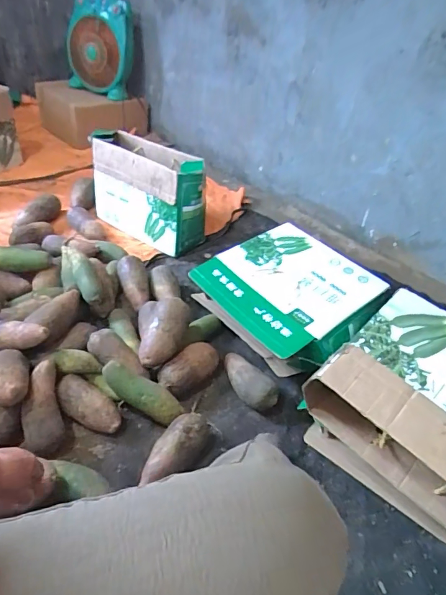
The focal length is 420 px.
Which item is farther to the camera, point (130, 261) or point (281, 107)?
point (281, 107)

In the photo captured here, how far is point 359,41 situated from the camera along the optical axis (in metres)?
1.025

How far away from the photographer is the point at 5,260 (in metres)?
1.017

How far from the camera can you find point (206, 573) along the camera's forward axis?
0.241 m

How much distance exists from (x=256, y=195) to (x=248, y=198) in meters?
0.059

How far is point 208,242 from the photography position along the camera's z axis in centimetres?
129.4

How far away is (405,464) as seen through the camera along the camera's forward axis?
70.0 centimetres

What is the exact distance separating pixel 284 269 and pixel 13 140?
102.2 centimetres

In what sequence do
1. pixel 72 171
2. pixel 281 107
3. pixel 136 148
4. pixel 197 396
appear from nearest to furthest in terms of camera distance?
pixel 197 396 < pixel 136 148 < pixel 281 107 < pixel 72 171

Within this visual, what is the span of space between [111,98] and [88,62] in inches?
6.99

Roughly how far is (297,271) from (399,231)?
1.344 ft

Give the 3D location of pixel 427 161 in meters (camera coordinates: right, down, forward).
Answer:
(0.530, -0.352, 1.084)

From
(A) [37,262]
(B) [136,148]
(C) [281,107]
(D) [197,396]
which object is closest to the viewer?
(D) [197,396]

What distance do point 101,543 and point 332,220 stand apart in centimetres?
125.3

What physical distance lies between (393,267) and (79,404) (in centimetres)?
96.3

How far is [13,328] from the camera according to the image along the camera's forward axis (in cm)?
78.9

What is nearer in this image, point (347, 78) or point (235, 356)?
point (235, 356)

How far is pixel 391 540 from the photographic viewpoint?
2.255 feet

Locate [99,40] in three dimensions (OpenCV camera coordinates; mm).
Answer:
(-434, -904, 1474)

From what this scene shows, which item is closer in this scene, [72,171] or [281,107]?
[281,107]

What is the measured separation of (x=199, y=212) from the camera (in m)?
1.189

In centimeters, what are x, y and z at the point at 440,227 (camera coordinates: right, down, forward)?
(58.0, -18.6, 111.4)

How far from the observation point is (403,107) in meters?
1.066
